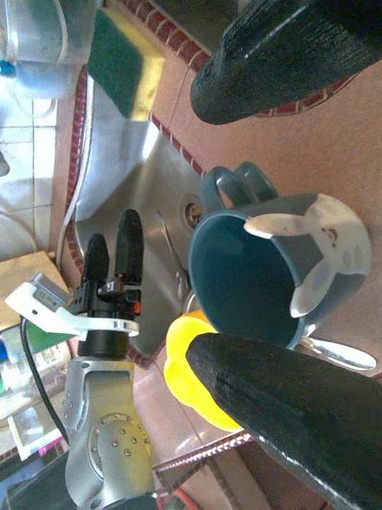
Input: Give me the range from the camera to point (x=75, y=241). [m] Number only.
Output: 0.671
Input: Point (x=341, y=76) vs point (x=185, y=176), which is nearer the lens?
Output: point (x=341, y=76)
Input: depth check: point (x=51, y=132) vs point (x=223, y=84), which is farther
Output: point (x=51, y=132)
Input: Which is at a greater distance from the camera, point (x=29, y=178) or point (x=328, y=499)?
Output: point (x=29, y=178)
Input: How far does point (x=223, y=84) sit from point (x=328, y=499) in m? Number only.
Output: 0.086
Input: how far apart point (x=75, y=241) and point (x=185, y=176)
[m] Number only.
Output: 0.275
